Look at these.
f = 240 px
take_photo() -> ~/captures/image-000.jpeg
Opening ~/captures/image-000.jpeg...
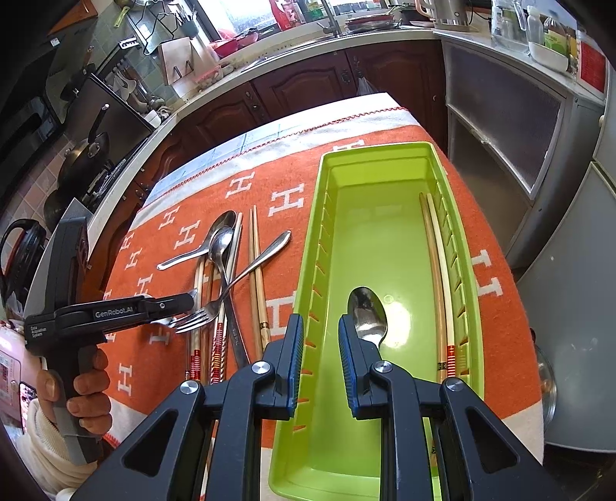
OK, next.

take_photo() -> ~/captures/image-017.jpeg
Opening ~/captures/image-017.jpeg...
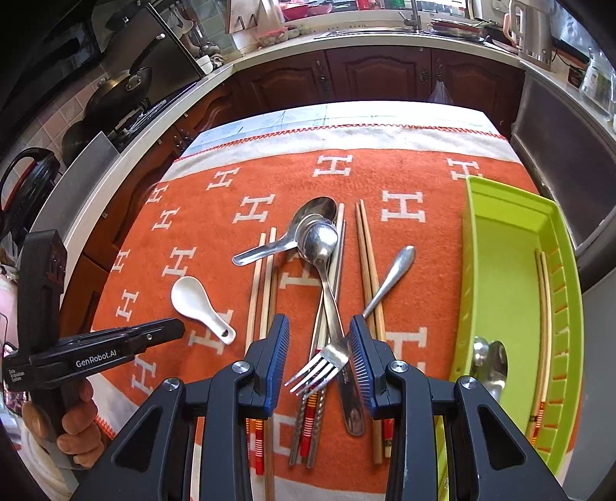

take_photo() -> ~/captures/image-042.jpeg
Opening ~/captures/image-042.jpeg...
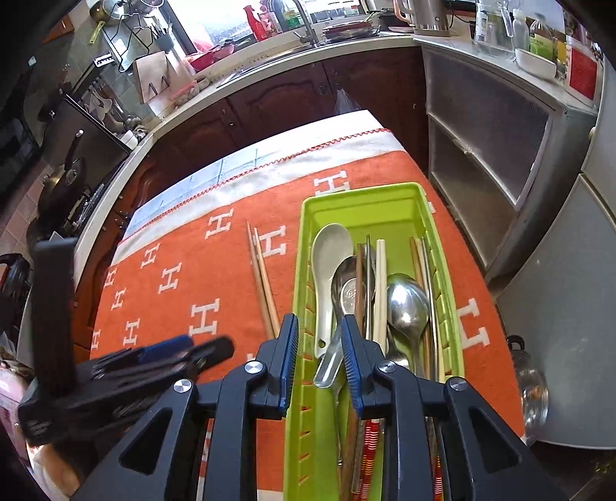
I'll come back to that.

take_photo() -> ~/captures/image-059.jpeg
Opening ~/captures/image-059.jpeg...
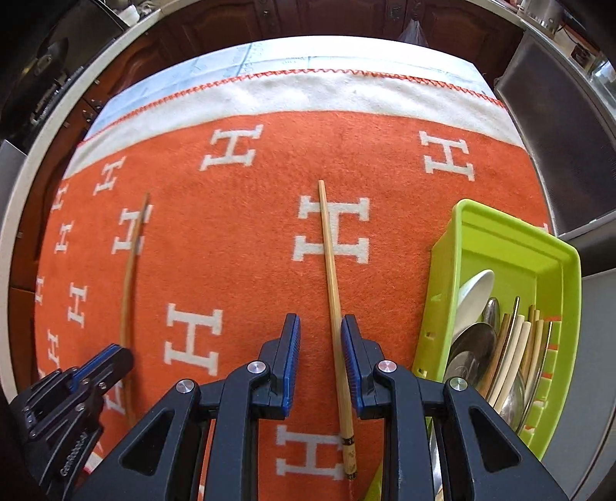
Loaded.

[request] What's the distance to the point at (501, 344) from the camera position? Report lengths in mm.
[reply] 100 millimetres
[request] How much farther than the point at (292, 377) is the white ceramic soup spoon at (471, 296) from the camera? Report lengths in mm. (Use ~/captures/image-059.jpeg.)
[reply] 22 millimetres
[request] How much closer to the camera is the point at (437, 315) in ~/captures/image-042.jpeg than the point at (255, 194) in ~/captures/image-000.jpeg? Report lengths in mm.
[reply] 150 millimetres
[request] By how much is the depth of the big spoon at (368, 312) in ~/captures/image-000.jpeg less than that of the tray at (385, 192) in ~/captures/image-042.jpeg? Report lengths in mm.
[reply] 48 millimetres
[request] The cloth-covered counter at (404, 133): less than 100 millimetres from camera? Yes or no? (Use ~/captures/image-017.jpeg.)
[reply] no
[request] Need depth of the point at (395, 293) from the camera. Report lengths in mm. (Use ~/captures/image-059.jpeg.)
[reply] 125 millimetres
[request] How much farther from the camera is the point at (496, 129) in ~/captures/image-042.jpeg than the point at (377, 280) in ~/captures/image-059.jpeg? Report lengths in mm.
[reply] 275 millimetres
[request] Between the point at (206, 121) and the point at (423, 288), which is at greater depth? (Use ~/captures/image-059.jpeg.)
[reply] the point at (206, 121)
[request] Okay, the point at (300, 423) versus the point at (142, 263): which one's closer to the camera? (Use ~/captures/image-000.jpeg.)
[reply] the point at (300, 423)
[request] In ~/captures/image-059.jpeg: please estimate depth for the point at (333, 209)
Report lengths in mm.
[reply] 138 millimetres
